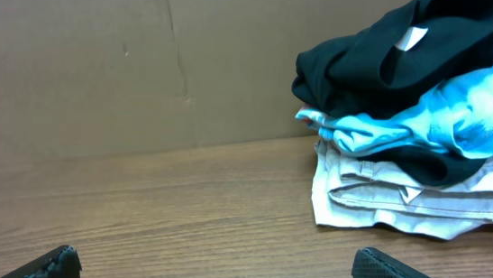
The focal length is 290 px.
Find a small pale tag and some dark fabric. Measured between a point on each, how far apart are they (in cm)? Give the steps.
Small pale tag: pixel (415, 33), depth ≈ 30.2 cm
Dark fabric: pixel (360, 78), depth ≈ 30.7 cm
Gap across the image ≈ 7.1 cm
Depth gap = 30.7 − 30.2 = 0.5 cm
Distance = √(gap across the image² + depth gap²) = √(7.1² + 0.5²) = 7.1 cm
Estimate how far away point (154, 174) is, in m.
0.57
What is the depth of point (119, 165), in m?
0.63
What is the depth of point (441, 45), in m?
0.29
